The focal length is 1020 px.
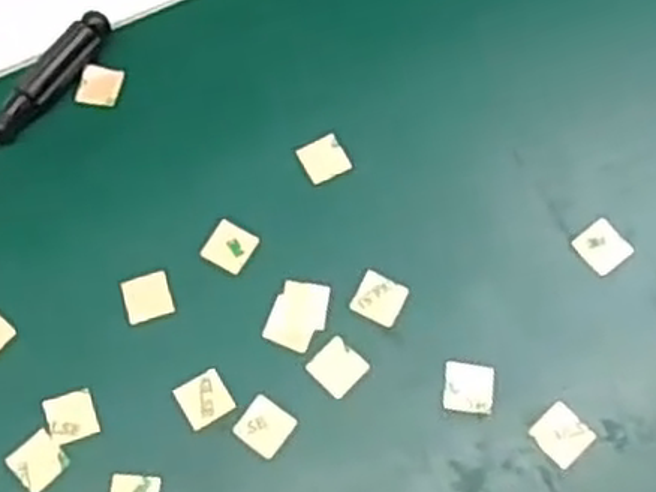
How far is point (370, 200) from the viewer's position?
14.31 inches

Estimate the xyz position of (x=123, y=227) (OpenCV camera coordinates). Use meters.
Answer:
(-0.072, -0.007, 0.359)

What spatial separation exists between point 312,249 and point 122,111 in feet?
0.29

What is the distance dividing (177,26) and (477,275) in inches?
5.75

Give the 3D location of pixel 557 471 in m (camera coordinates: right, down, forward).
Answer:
(0.072, 0.070, 0.328)

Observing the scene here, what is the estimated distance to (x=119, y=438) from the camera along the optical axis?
33.0 centimetres

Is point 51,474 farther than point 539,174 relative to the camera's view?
No

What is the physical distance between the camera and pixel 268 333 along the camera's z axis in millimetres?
343

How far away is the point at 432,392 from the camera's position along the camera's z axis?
1.103 feet

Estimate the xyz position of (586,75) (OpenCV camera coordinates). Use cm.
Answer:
(9.7, -6.4, 38.8)

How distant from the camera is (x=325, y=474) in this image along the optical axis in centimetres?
32.8

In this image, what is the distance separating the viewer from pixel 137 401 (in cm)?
33.4

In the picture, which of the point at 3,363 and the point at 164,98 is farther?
the point at 164,98

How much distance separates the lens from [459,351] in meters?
0.34

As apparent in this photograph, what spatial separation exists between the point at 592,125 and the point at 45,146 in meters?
0.20

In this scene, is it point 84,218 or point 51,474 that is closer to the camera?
point 51,474

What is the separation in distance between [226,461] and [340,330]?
0.06 m

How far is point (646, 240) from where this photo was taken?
358mm

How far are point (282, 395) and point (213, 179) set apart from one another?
0.08 meters

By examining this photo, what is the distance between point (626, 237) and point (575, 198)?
0.02 m

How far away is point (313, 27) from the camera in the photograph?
383 millimetres
